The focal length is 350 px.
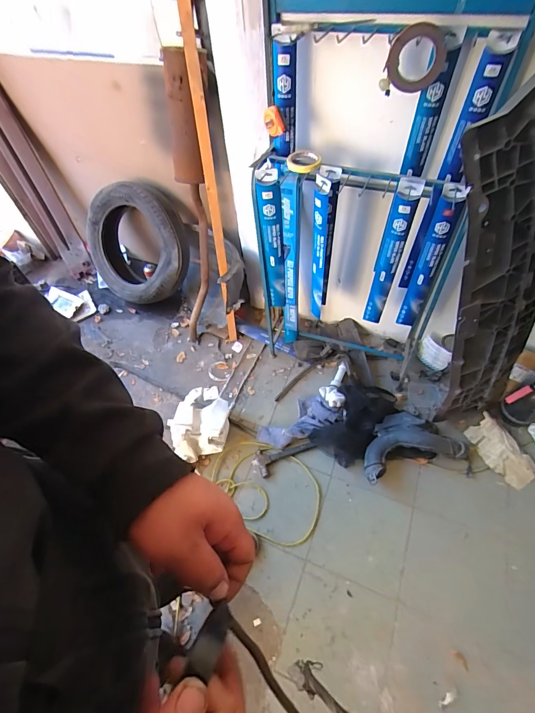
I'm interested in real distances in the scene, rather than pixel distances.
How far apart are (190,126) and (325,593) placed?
5.181ft

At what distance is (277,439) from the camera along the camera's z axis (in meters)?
1.402

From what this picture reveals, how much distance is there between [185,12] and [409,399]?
1500 millimetres

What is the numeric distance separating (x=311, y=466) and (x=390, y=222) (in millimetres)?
905

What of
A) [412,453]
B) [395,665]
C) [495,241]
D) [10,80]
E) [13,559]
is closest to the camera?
[13,559]

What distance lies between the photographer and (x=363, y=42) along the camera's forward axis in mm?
795

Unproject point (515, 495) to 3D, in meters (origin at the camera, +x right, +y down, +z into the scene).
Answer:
(0.876, 0.493, 1.249)

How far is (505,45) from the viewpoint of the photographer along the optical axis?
76.4 cm

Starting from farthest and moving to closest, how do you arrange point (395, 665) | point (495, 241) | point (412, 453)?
point (412, 453), point (395, 665), point (495, 241)

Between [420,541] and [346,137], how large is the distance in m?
1.320

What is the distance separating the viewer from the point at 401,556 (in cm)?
116.2

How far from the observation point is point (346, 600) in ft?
3.648

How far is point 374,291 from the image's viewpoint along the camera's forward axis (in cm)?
123.7

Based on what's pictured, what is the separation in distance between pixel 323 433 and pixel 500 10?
1.255m

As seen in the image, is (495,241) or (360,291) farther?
(360,291)

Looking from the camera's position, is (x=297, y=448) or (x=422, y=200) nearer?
(x=422, y=200)

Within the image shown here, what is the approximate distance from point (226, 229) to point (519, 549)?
67.38 inches

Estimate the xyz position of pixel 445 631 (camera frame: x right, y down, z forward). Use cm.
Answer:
(53.0, 82.2, 105.5)

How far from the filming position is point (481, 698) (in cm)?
95.8

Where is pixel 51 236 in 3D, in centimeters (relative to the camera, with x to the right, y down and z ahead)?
(-114.9, -64.1, 188.1)

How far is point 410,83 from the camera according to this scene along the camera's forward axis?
867 millimetres

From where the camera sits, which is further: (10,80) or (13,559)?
(10,80)

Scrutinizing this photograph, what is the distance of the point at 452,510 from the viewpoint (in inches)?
48.90
